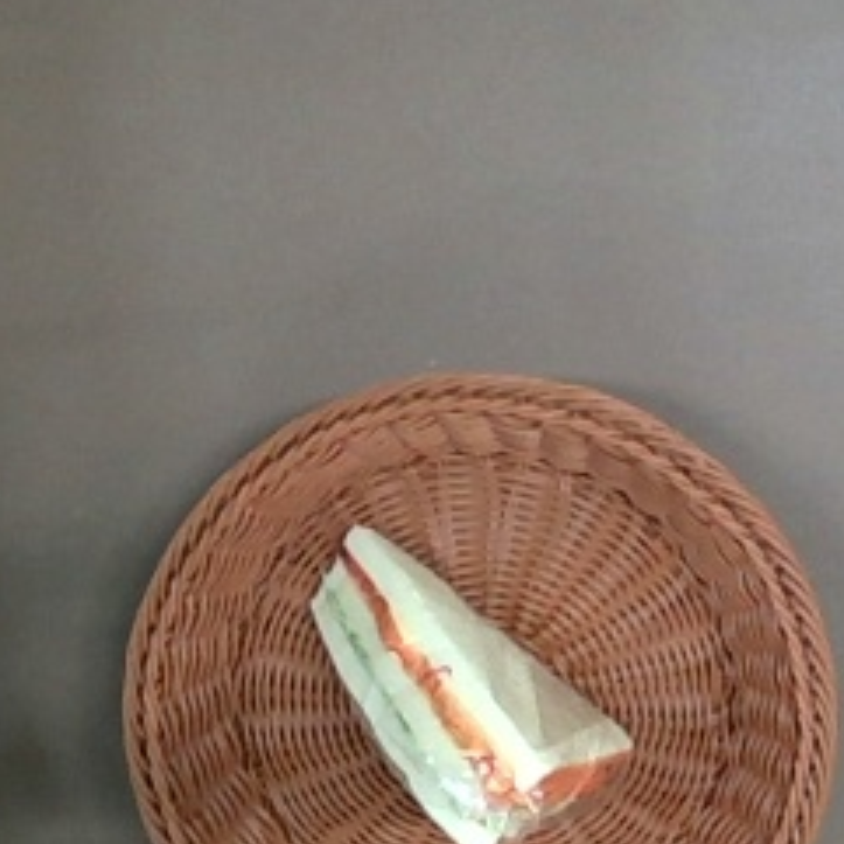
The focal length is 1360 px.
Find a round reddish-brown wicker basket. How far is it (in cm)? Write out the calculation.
Pixel: (558, 506)
Opposite edges: (127, 712), (835, 712)
Size in pixels = 835 - 127 = 708 px
True size ≈ 29.1 cm
Depth = focal length · true size / size in pixels = 1360 · 29.1 / 708 = 55.9 cm
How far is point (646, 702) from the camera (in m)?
0.601
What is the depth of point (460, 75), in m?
0.561
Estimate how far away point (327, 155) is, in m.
0.569
